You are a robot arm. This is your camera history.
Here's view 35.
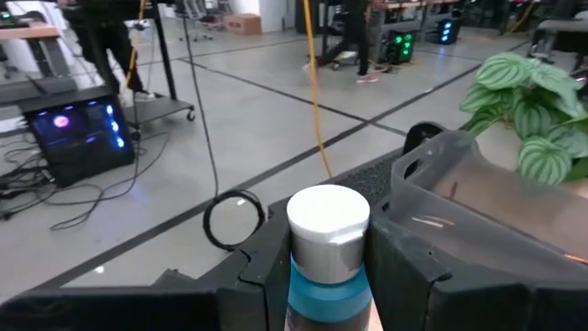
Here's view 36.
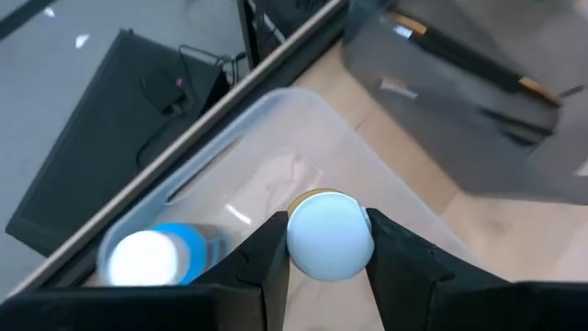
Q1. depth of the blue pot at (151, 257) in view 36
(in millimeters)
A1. 115 mm

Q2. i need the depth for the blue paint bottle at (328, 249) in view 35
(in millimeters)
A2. 87 mm

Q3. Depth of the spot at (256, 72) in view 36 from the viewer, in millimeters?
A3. 224 mm

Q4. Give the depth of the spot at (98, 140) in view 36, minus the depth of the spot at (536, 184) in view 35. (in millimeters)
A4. 281 mm

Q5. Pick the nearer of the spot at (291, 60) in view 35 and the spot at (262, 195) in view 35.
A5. the spot at (262, 195) in view 35

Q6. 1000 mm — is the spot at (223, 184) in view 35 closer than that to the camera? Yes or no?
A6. no

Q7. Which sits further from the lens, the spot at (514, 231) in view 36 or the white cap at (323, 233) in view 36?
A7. the spot at (514, 231) in view 36

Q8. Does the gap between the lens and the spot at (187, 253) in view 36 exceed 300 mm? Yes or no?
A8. no

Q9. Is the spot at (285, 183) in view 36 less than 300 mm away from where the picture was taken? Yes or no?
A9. yes

